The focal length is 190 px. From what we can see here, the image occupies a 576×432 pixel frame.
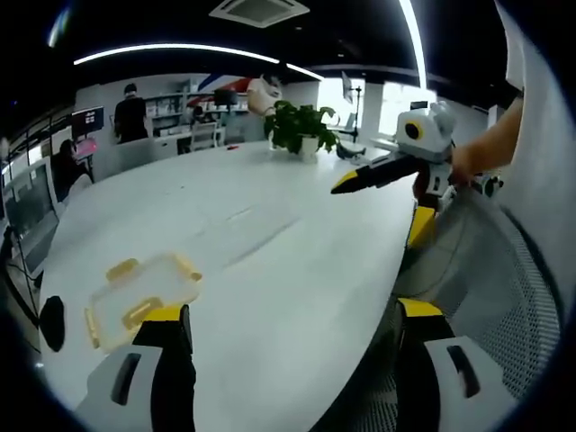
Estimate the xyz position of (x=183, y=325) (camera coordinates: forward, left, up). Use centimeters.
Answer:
(7.0, 5.3, -5.2)

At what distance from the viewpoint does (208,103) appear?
422.7 cm

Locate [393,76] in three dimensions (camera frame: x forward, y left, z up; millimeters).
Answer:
(3644, -2787, 3870)

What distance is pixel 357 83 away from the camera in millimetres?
4319

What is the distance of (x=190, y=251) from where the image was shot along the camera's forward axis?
281 mm

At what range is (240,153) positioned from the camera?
967 millimetres

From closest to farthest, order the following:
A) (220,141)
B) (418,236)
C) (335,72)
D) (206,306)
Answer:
(418,236)
(206,306)
(220,141)
(335,72)

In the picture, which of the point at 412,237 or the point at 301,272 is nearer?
the point at 412,237

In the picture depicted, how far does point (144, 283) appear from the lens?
0.20 meters

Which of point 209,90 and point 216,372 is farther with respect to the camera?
point 209,90

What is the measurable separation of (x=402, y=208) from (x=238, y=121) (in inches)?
105.40

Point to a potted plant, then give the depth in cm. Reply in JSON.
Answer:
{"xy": [302, 128], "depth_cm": 78.3}

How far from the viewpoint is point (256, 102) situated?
1.44 meters

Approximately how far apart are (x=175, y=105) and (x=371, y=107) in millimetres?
5317

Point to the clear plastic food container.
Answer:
(139, 296)

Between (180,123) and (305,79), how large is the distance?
4.10 metres

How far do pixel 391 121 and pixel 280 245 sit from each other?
17.957 ft

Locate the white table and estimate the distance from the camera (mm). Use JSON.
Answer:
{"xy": [288, 243], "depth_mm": 324}

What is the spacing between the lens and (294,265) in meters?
0.28

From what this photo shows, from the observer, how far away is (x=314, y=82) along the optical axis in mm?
4945
